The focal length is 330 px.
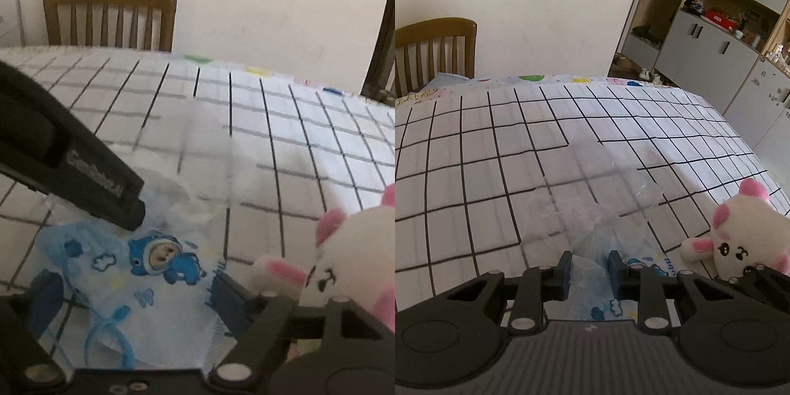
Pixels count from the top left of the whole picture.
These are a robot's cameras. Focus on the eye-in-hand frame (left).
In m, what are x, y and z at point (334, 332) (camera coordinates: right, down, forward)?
(0.037, 0.034, 0.073)

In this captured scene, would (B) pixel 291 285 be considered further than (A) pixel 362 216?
Yes

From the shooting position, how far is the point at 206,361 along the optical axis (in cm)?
14.4

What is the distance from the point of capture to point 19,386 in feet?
0.150

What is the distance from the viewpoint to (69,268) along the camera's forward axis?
0.154 m

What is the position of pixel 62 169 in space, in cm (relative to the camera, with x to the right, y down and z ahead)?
(-3.3, -0.7, 7.4)

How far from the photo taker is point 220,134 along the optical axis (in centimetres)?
28.7

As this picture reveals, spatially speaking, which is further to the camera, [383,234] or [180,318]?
[180,318]

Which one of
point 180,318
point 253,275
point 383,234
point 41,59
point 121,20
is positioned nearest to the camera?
point 383,234

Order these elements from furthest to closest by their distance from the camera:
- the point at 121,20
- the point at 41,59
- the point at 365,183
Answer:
the point at 121,20 > the point at 41,59 > the point at 365,183

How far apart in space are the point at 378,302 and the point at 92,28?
111.7 centimetres

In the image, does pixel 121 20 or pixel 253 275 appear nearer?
pixel 253 275

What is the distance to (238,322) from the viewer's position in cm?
10.5

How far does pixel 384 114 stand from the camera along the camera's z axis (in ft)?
1.275

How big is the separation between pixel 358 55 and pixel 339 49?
0.086 meters

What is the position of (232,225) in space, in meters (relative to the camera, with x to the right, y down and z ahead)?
(0.023, 0.018, 0.213)

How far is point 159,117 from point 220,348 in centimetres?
21.4

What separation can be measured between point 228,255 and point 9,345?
0.150m

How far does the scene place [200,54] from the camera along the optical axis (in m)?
1.063

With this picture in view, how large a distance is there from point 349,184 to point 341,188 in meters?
0.013

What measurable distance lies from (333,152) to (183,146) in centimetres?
14.9

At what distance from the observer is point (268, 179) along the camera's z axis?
0.253m

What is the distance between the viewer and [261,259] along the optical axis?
0.186m
